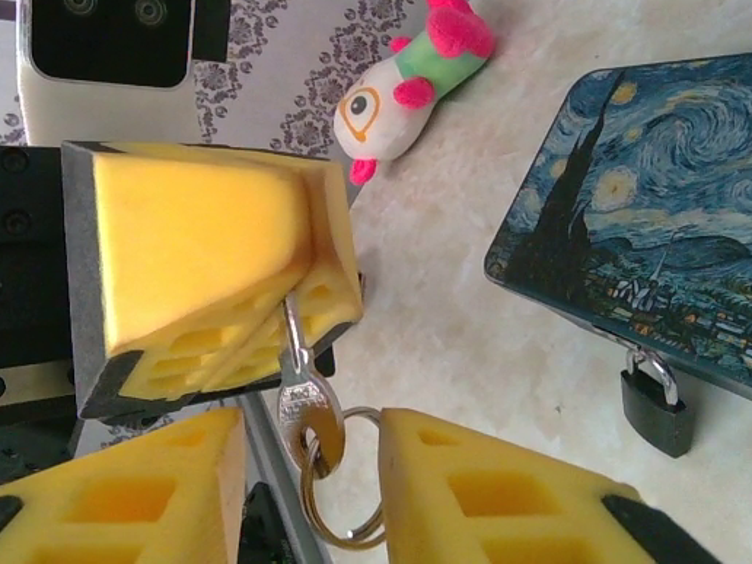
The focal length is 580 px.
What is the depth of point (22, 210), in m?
0.14
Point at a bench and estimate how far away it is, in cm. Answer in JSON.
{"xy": [470, 303], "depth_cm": 42.4}
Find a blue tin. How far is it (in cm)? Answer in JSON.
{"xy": [659, 216], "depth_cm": 23.7}
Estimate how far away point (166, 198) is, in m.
0.09
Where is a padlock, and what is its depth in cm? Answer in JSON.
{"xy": [655, 402], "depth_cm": 24.9}
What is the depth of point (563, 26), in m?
0.48
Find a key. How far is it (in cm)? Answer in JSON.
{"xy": [306, 402], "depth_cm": 10.0}
